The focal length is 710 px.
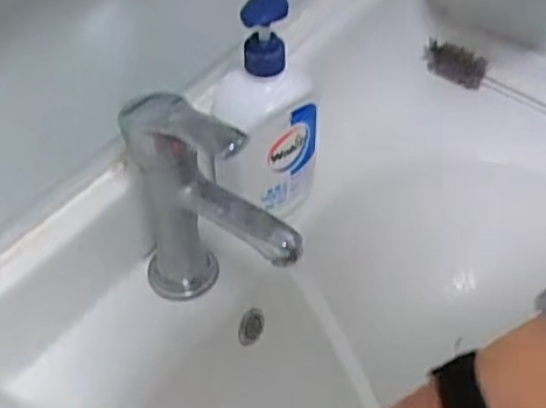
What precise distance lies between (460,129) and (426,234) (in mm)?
114

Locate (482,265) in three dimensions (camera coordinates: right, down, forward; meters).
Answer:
(0.200, 0.058, 0.676)

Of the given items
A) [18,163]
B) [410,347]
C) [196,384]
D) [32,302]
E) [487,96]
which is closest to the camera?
[32,302]

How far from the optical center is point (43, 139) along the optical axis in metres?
0.998

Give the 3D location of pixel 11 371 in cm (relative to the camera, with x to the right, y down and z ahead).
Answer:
(-18.4, 11.8, 50.6)

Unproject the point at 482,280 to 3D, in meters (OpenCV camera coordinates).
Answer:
(0.199, 0.073, 0.675)

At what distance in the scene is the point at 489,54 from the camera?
738 mm

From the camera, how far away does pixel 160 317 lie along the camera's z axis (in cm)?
56.8

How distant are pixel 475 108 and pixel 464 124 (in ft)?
0.086

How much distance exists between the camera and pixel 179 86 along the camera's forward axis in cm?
101.5

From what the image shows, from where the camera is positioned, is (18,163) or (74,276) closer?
(74,276)

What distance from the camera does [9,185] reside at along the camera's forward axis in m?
1.024

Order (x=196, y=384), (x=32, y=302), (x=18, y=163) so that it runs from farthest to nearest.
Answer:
(x=18, y=163), (x=196, y=384), (x=32, y=302)

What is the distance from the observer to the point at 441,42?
75.4 centimetres

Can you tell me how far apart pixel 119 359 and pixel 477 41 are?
19.16 inches

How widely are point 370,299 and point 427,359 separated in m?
0.077

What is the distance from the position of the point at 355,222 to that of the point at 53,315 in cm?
28.5

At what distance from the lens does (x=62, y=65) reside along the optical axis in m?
0.948

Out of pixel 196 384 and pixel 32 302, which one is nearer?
pixel 32 302

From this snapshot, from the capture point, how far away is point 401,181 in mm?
686

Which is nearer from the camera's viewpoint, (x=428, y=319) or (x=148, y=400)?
(x=148, y=400)

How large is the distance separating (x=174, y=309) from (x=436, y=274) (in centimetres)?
26.1

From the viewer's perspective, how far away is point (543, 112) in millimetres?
709
